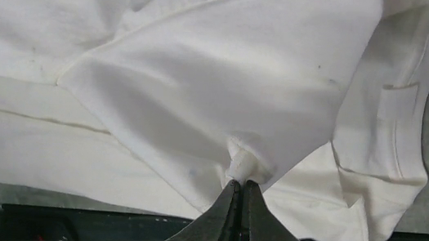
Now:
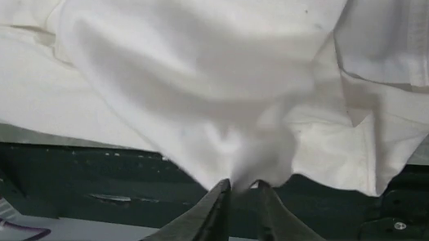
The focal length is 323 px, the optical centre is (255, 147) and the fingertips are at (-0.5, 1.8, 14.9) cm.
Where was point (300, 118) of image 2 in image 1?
[309, 197]
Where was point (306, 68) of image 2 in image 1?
[313, 165]
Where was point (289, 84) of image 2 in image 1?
[301, 177]
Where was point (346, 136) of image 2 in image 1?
[344, 212]
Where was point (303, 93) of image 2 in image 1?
[311, 182]
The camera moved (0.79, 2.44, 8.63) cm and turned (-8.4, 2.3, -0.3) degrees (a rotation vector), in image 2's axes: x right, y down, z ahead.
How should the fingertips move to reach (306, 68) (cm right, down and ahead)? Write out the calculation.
In image 1: (313, 165)
Lens distortion: small
Corrected for the turn = (313, 165) rotated by (8.4, -2.3, 0.3) degrees = (300, 118)
Shift in y = 118 - 68 = 50 px
Pixels from centre = 118 - 147 = -29 px
Depth = (focal length * move down - pixels from centre * move ahead) / shift = (323 * 2.44 - (-29) * 8.63) / 50 = (788.12 - (-250.27)) / 50 = 1038.39 / 50 = 20.8 cm
Right of the camera = (x - centre x) * depth / focal length = (306 - 255) * 20.8 / 323 = 3.3 cm
Down from the camera = (y - centre y) * depth / focal length = (68 - 147) * 20.8 / 323 = -5.1 cm
From the fingertips = (right, down, depth) - fingertips = (3.3, -5.1, 20.8) - (-0.5, 1.8, 14.9) = (3.8, -6.9, 5.9) cm
Would closing now pinch that exact spot? no
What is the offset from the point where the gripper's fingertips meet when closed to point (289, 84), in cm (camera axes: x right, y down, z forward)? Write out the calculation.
In image 1: (301, 177)
Lens distortion: small
Corrected for the turn = (301, 177) rotated by (8.4, -2.3, 0.3) degrees = (288, 130)
Shift in y = 130 - 84 = 46 px
Pixels from centre = 130 - 147 = -17 px
Depth = (focal length * move down - pixels from centre * move ahead) / shift = (323 * 2.44 - (-17) * 8.63) / 46 = (788.12 - (-146.71)) / 46 = 934.83 / 46 = 20.3 cm
Right of the camera = (x - centre x) * depth / focal length = (289 - 255) * 20.3 / 323 = 2.1 cm
Down from the camera = (y - centre y) * depth / focal length = (84 - 147) * 20.3 / 323 = -4.0 cm
From the fingertips = (right, down, depth) - fingertips = (2.1, -4.0, 20.3) - (-0.5, 1.8, 14.9) = (2.6, -5.8, 5.4) cm
Would closing now pinch that exact spot? no
